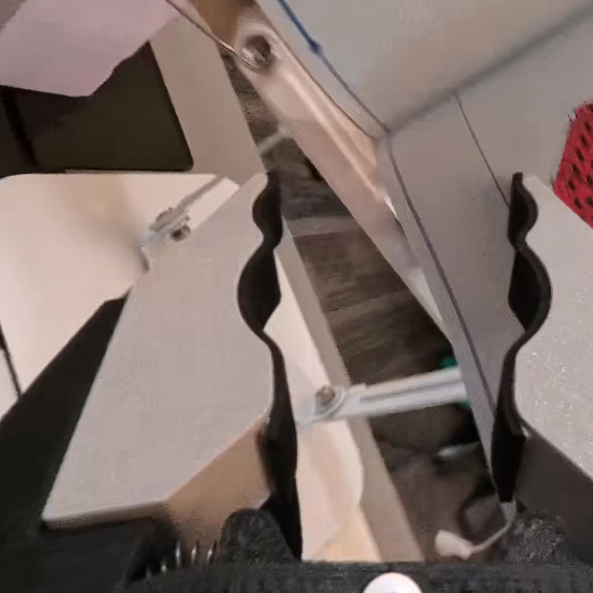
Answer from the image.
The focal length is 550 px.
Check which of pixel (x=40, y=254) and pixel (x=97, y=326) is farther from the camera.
It would be pixel (x=40, y=254).
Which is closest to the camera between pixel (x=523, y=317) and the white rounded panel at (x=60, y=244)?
Pixel (x=523, y=317), it seems.
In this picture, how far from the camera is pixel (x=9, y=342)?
The depth is 25.6 centimetres.
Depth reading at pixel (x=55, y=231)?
Somewhere near 28.3 centimetres.
